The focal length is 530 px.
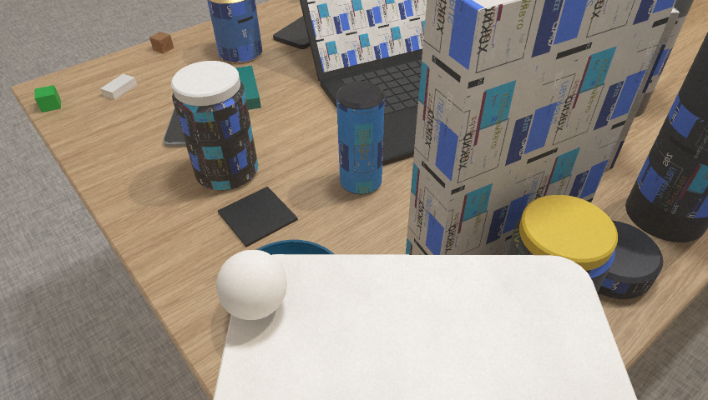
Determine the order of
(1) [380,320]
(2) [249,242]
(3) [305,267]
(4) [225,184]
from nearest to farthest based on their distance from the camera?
1. (1) [380,320]
2. (3) [305,267]
3. (2) [249,242]
4. (4) [225,184]

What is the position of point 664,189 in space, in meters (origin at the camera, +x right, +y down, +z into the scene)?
(0.330, -0.011, 0.567)

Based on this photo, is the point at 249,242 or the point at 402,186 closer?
the point at 249,242

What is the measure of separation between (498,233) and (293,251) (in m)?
0.207

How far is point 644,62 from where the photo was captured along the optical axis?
45.5 centimetres

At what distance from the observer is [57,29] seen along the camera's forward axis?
2.466 metres

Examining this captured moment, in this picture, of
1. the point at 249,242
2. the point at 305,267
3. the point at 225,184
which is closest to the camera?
the point at 305,267

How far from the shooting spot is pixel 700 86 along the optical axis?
0.495 meters

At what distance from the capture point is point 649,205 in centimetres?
59.2

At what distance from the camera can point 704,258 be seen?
0.581 meters

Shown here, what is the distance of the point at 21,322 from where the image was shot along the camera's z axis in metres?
1.334

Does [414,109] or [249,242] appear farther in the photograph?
[414,109]

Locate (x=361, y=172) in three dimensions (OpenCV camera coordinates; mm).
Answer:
(9, -32, 630)

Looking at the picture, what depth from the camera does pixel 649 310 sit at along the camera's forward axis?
1.754ft

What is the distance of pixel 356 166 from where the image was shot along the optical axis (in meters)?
0.624

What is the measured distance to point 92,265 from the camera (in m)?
1.462

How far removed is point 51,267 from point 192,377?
1.834 feet

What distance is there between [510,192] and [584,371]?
22.2 centimetres

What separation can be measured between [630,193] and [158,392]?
1.050m

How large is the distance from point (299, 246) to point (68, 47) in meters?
2.267

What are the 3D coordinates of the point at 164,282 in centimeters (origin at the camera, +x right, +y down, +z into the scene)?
(-20.2, 8.8, 56.8)

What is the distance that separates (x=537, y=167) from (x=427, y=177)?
4.01 inches
